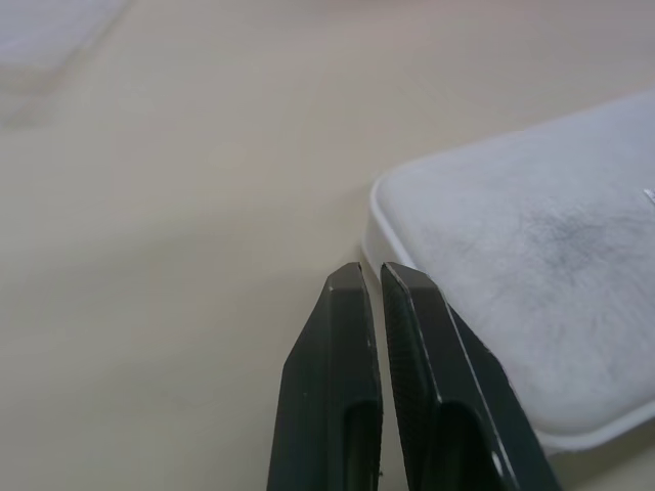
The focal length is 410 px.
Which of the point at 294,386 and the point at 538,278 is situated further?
the point at 538,278

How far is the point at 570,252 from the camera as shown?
0.335ft

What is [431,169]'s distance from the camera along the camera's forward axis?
122 millimetres

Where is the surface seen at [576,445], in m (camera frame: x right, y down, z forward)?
(0.051, 0.041, 0.082)

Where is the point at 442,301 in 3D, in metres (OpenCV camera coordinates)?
(0.021, 0.010, 0.075)

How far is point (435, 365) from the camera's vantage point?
6.1cm

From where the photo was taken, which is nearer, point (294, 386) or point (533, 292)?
point (294, 386)

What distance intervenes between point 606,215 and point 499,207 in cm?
2.9

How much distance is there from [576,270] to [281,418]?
0.081m

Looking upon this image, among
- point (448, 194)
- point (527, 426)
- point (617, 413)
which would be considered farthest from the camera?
point (448, 194)

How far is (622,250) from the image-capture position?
0.337 feet

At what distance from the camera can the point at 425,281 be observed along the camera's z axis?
0.261 feet

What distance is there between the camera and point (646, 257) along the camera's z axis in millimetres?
101

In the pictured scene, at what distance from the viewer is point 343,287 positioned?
8.0 cm

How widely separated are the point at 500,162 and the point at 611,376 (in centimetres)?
6.6

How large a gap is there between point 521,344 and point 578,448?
0.023 m

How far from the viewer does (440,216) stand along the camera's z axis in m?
0.109

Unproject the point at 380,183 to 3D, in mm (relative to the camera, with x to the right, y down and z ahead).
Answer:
(16, -19, 119)

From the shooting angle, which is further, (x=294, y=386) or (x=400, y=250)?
(x=400, y=250)

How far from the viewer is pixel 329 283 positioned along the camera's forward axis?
8.4cm

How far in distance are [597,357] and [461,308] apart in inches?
1.20

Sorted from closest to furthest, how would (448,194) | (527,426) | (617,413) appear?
(527,426)
(617,413)
(448,194)

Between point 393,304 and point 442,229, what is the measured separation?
34 mm
